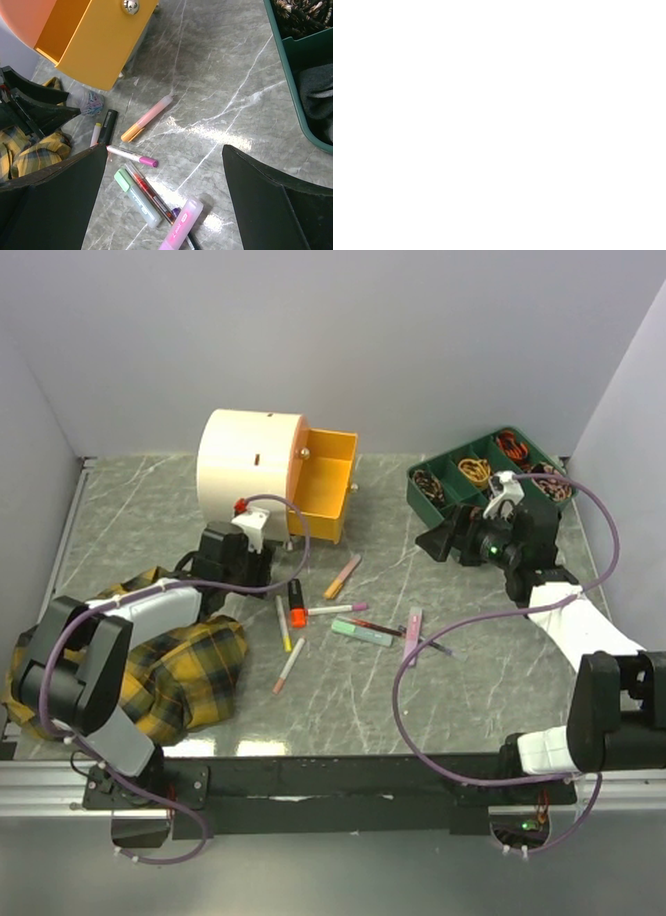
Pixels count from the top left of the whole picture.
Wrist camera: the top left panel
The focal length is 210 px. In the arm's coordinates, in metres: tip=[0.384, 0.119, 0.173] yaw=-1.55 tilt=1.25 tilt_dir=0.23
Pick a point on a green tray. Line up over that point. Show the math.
Green tray: pixel (291, 78)
Spot straight below the gripper: (230, 168)
Error right in the image ≈ 0.088 m
Error up in the image ≈ 0.068 m
Image right, in the arm's axes = (cos(yaw), sin(yaw)) = (cos(-1.55), sin(-1.55)) = (0.021, -1.000)
Image up, in the arm's axes = (-sin(yaw), cos(yaw)) = (1.000, 0.021)
Move = error right * image right + error up * image up = 0.088 * (0.021, -1.000) + 0.068 * (1.000, 0.021) = (0.070, -0.087) m
New position = tip + move = (0.384, 0.119) + (0.070, -0.087) = (0.454, 0.032) m
Length of the move = sqrt(0.070^2 + (-0.087)^2) = 0.112 m
Lined up already (within 0.02 m)? 0.112 >= 0.02, so no
